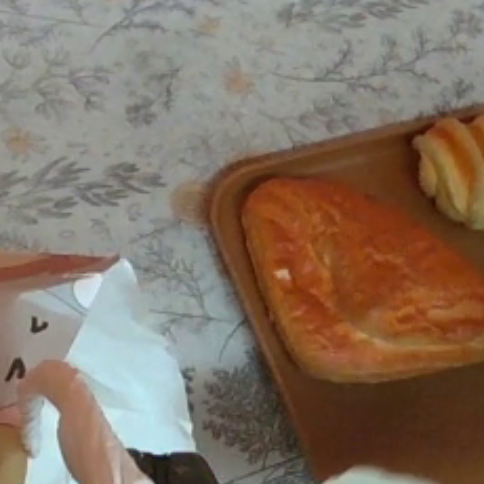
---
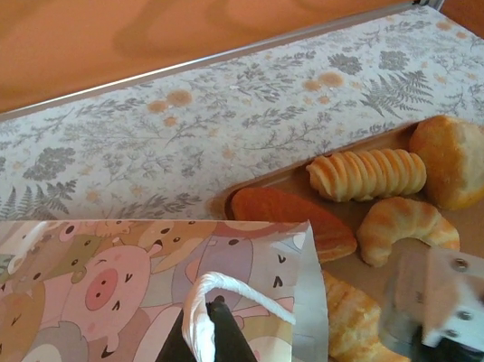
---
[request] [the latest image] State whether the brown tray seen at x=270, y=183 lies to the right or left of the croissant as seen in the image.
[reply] Left
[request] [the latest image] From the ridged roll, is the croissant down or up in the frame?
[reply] Down
